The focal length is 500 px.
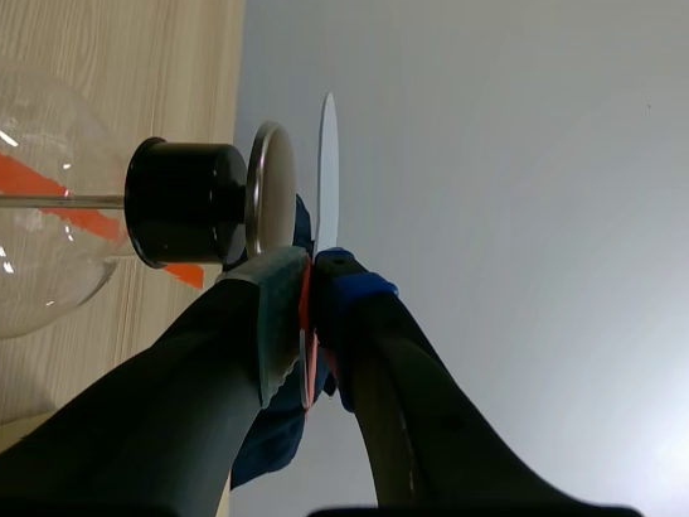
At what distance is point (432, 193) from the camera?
1.108 metres

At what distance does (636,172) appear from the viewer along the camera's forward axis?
106.3 cm

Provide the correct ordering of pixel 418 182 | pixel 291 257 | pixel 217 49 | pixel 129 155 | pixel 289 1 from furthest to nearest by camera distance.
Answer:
1. pixel 418 182
2. pixel 289 1
3. pixel 217 49
4. pixel 129 155
5. pixel 291 257

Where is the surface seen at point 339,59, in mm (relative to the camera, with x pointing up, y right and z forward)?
(395, -10, 976)

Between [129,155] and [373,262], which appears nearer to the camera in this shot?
[129,155]

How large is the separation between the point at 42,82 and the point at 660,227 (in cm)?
124.2

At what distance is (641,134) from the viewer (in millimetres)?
1024

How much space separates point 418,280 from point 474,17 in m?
0.600

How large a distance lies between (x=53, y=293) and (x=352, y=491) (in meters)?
1.645

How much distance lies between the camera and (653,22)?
36.39 inches

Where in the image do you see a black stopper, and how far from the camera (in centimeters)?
(187, 202), 13.4 centimeters

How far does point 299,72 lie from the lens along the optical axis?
0.991m

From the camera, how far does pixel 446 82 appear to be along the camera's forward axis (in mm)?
991

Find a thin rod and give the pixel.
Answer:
[34, 202]

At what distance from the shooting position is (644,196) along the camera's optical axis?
1.088 m

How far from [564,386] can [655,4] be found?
976 mm

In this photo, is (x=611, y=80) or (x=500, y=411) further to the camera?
(x=500, y=411)

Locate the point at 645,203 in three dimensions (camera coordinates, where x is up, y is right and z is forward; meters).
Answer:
(0.125, 0.687, 1.097)

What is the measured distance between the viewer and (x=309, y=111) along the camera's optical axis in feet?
3.372
